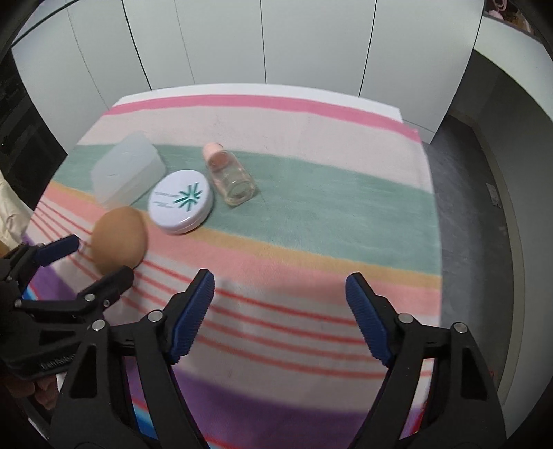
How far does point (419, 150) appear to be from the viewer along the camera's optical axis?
20.1 centimetres

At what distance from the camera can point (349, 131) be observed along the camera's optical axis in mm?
212

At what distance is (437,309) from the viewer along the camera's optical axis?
4.70 inches

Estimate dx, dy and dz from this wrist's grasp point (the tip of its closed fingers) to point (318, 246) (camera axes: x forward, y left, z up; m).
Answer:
(0.021, -0.029, 0.016)

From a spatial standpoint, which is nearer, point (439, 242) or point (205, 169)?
point (439, 242)

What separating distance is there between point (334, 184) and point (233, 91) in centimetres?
21.0

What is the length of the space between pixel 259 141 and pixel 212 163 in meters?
0.06

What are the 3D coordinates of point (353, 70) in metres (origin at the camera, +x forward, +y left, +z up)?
(0.728, -0.335, 0.648)

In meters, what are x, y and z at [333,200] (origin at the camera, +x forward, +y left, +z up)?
(0.169, -0.046, 0.014)

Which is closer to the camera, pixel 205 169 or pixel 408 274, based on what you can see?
pixel 408 274

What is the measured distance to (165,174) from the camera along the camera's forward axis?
7.49 inches

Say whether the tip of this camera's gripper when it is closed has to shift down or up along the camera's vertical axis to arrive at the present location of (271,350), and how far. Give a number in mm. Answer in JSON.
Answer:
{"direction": "down", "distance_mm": 47}

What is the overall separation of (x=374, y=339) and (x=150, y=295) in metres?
0.15

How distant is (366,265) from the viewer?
142mm

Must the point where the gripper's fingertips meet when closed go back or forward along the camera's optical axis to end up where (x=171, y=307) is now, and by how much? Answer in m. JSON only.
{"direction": "back", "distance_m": 0.053}

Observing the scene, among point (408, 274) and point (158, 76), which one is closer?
point (408, 274)

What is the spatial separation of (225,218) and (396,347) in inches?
5.64

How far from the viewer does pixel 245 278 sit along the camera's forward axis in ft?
0.46

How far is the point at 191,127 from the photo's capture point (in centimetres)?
22.6

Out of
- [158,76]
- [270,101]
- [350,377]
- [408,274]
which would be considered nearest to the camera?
[350,377]

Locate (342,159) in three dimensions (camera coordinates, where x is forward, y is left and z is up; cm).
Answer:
(19.1, -6.3, 5.6)

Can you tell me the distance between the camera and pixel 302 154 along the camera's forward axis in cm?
19.5

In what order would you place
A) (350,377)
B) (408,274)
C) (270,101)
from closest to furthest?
(350,377) → (408,274) → (270,101)

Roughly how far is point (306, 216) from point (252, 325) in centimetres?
8.9

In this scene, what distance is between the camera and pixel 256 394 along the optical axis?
10.1 centimetres

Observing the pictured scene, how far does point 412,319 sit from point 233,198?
14.5cm

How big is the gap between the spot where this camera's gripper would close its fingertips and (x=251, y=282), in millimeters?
22
